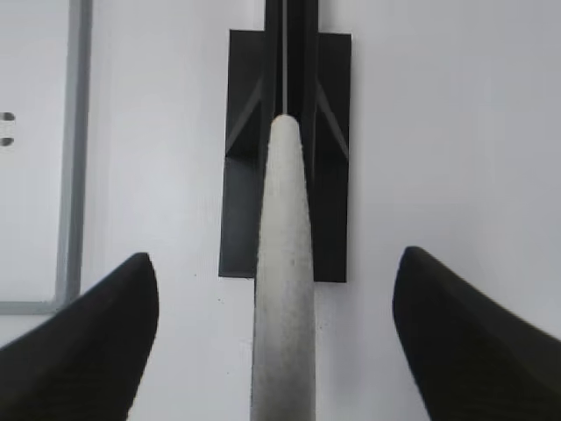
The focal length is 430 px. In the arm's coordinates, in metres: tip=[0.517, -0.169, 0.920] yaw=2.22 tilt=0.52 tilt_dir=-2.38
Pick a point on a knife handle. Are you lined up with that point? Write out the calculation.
Knife handle: at (282, 281)
Where the gripper would land: (279, 281)
Gap right in the picture ≈ 0.001 m
Gap up in the picture ≈ -0.001 m
Picture right, in the arm's axes = (cos(yaw), sin(yaw)) = (cos(2.22), sin(2.22)) = (-0.605, 0.797)
Picture up, in the arm's axes = (-sin(yaw), cos(yaw)) = (-0.797, -0.605)
Move = gap right × picture right + gap up × picture up = 0.001 × (-0.605, 0.797) + (-0.001) × (-0.797, -0.605) = (0.000, 0.001) m
New position = tip + move = (0.517, -0.169) + (0.000, 0.001) = (0.517, -0.168) m
Length of the move = √(0.000² + 0.001²) = 0.001 m
Lined up (within 0.02 m)? 0.001 < 0.02, so yes
